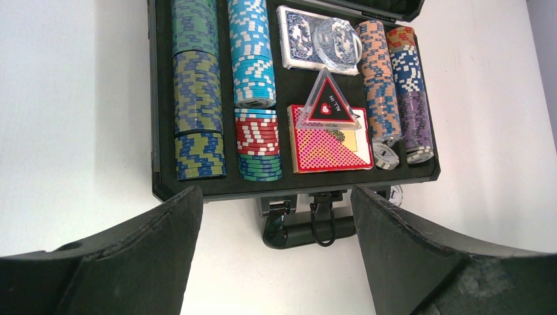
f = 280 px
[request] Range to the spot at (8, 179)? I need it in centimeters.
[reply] 21.8 cm
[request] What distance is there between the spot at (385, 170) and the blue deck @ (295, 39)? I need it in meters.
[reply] 0.172 m
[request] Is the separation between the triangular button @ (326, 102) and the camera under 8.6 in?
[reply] Nope
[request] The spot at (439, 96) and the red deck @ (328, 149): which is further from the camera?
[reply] The spot at (439, 96)
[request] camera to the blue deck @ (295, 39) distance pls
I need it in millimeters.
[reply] 286 mm
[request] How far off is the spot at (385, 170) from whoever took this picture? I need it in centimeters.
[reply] 31.8 cm
